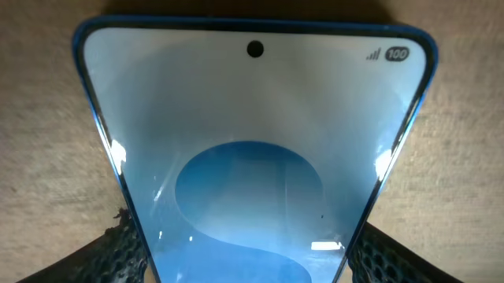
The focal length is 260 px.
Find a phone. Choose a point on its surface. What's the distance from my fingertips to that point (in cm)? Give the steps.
Where the fingertips would meet: pixel (249, 232), depth ~ 9.5 cm
Phone: pixel (254, 111), depth ~ 6.1 cm
Forward = object depth - fingertip depth = 6.1 - 9.5 = -3.4 cm
Right of the fingertips ~ 0.2 cm
Down from the fingertips ~ -4.1 cm
Distance = sqrt(forward**2 + right**2 + down**2) = sqrt((-3.4)**2 + 0.2**2 + (-4.1)**2) = 5.3 cm
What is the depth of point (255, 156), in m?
0.07
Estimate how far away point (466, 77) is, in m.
0.07
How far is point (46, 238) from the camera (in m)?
0.10
